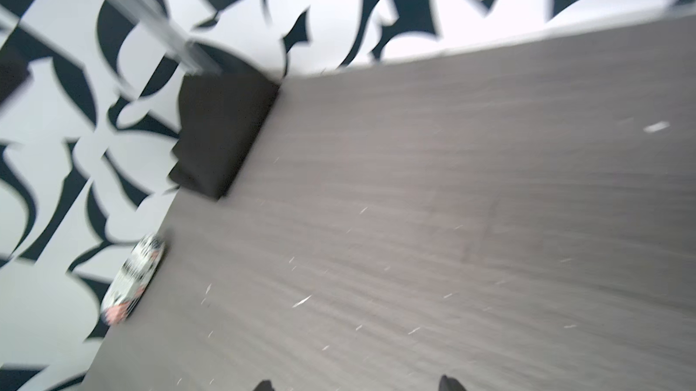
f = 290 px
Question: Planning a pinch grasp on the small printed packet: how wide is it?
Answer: Approx. 5.7 centimeters

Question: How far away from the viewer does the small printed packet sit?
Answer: Approx. 50.9 centimeters

